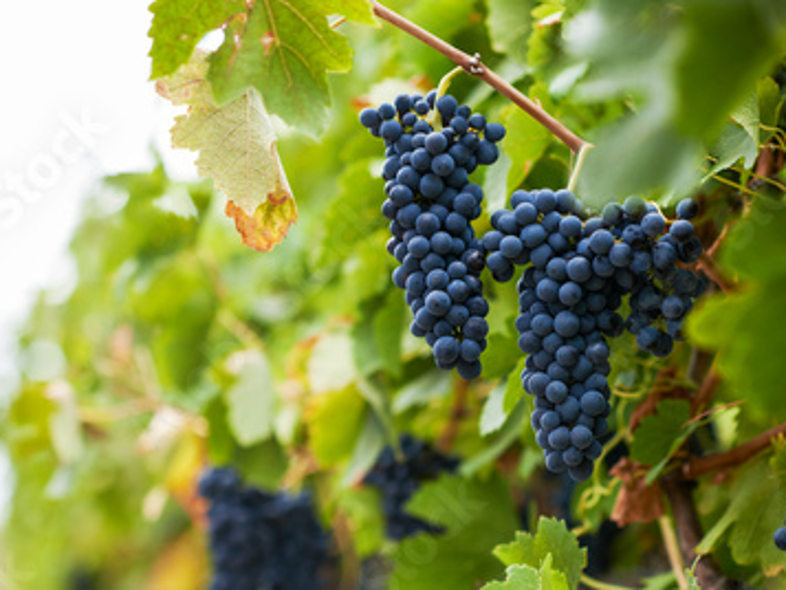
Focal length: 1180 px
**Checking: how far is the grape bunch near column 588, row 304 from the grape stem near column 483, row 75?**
154 mm

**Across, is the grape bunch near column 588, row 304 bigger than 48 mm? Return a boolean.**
true

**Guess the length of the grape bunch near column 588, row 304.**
I'd say 156 mm.

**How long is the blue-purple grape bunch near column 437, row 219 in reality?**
Somewhere around 170 mm.

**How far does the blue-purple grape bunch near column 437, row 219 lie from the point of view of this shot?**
The depth is 699 mm.

